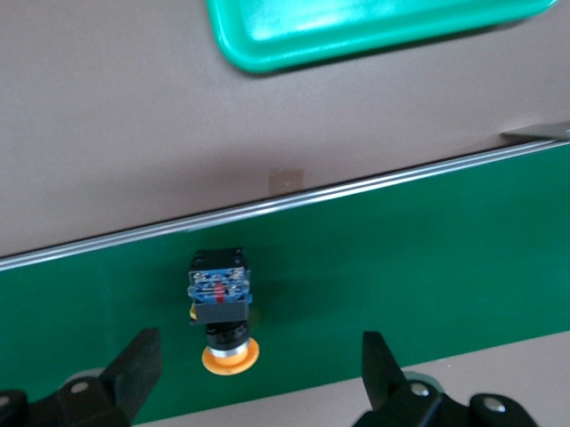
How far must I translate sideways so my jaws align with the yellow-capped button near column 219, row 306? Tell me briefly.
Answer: Approximately 2.6 centimetres to the left.
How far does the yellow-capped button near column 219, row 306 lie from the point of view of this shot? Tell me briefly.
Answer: It's about 19.1 centimetres away.
